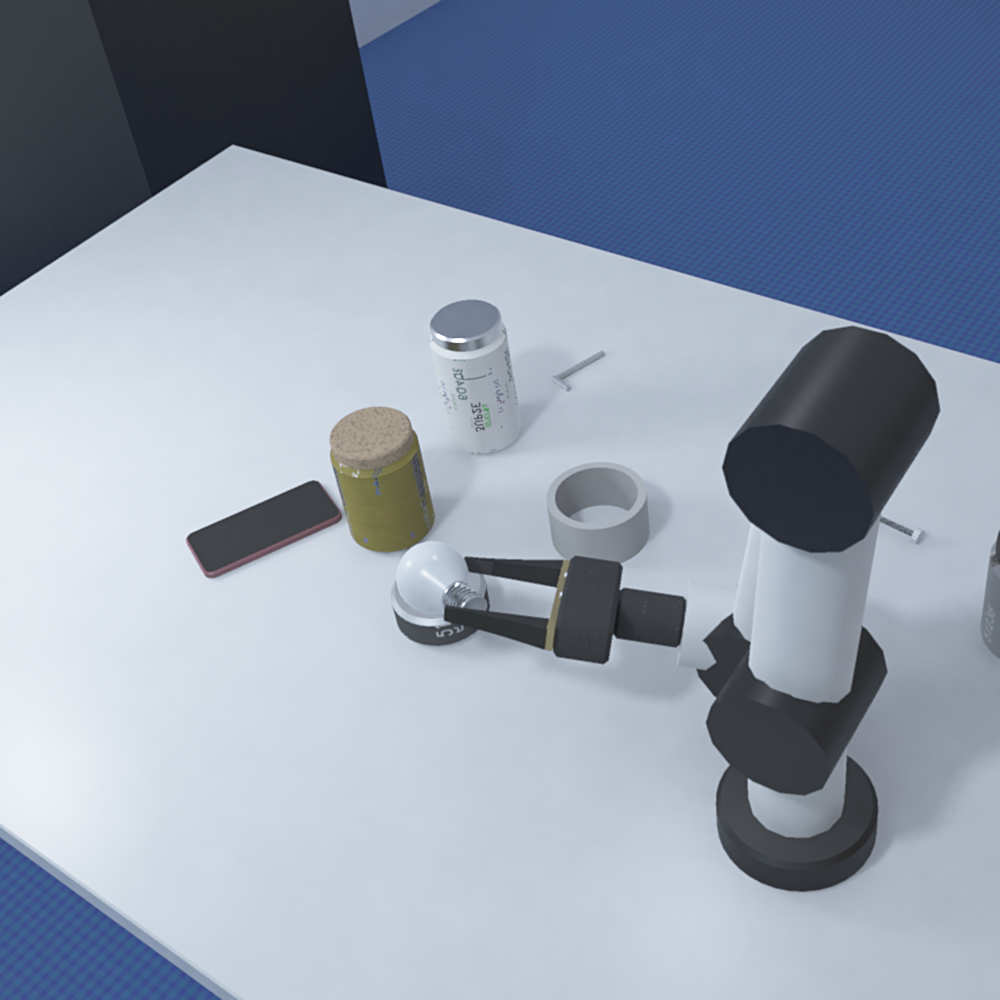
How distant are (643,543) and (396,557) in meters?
0.23

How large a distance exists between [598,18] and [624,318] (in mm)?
2761

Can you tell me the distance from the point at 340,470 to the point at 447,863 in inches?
15.02

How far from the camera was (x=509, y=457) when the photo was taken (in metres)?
1.44

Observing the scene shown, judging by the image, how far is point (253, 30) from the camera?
85.97 inches

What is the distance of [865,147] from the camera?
11.074 ft

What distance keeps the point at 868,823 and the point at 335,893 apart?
0.40 meters

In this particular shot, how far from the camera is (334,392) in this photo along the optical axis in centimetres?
156.1

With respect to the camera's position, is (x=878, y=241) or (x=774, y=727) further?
(x=878, y=241)

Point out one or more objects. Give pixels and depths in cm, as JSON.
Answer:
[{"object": "hex key", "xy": [574, 369], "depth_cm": 152.8}, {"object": "bolt", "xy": [914, 535], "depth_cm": 127.2}]

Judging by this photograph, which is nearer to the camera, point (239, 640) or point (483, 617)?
point (483, 617)

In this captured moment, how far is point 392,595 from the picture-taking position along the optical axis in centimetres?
127.1

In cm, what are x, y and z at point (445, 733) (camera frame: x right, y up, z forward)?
(-4.5, -19.3, 119.0)

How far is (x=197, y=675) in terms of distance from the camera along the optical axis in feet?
4.18

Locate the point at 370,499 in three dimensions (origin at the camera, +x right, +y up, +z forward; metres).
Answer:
(-0.118, 0.000, 1.310)

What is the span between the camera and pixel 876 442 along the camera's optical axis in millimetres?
768

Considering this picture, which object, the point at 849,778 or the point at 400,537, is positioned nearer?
the point at 849,778

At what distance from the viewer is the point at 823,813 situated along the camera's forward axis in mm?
1018
